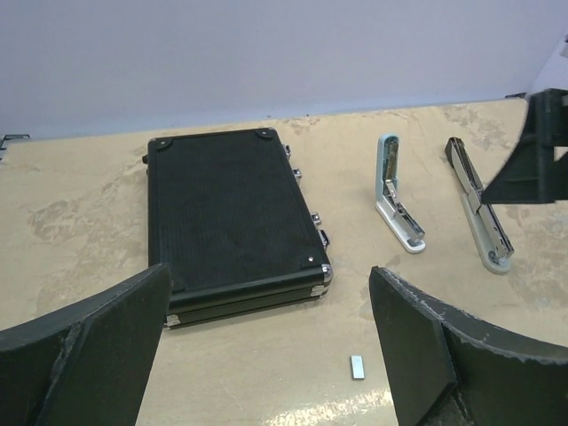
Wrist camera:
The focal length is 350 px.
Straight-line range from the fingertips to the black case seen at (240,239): 27.2 cm.
